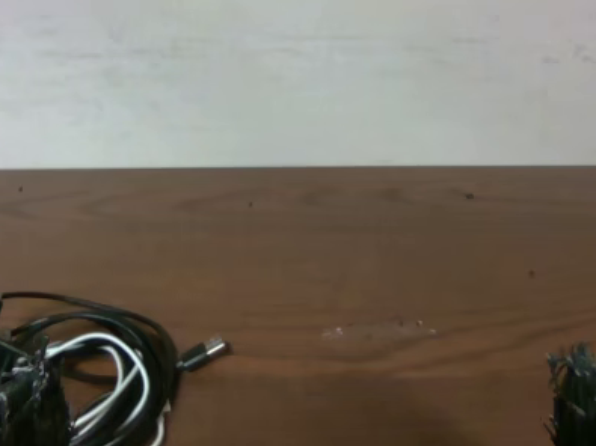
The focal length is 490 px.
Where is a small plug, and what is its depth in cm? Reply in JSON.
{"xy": [210, 350], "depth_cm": 32.9}
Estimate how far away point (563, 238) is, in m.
0.458
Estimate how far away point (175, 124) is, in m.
0.583
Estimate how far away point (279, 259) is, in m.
0.439
